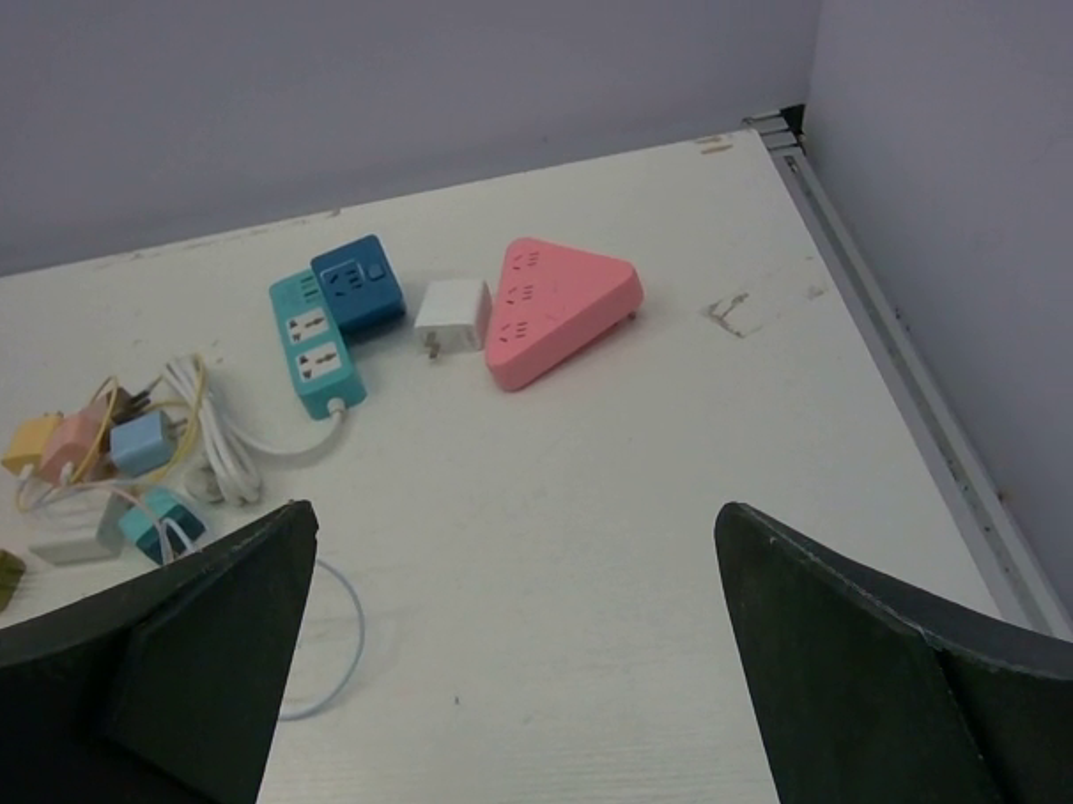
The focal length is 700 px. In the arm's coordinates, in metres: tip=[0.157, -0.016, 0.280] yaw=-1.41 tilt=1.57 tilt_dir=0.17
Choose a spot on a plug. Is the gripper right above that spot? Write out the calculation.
Plug: pixel (454, 314)
Spot straight below the gripper: (619, 802)
Offset right in the picture ≈ -0.099 m
Offset up in the picture ≈ 0.350 m
Picture right, in the arm's axes = (cos(yaw), sin(yaw)) = (cos(-1.41), sin(-1.41)) = (0.160, -0.987)
Picture up, in the arm's axes = (-sin(yaw), cos(yaw)) = (0.987, 0.160)
Move = offset right × picture right + offset up × picture up = -0.099 × (0.160, -0.987) + 0.350 × (0.987, 0.160) = (0.330, 0.154) m
Target = tip + move = (0.157, -0.016) + (0.330, 0.154) = (0.487, 0.138) m
Distance to move = √(0.330² + 0.154²) = 0.364 m
Lined up (within 0.02 m)? 0.364 ≥ 0.02, so no
